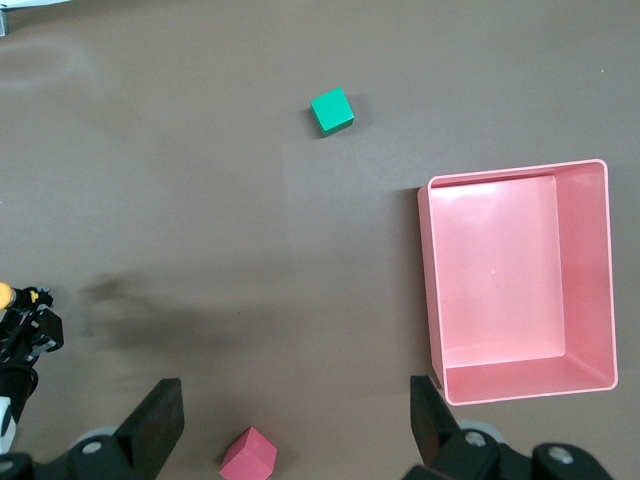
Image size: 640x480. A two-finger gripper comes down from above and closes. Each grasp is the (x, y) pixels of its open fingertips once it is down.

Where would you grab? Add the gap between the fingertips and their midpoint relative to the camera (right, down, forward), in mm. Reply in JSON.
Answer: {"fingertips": [[310, 123], [353, 105]], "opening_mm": 70, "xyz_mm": [14, -193, 587]}

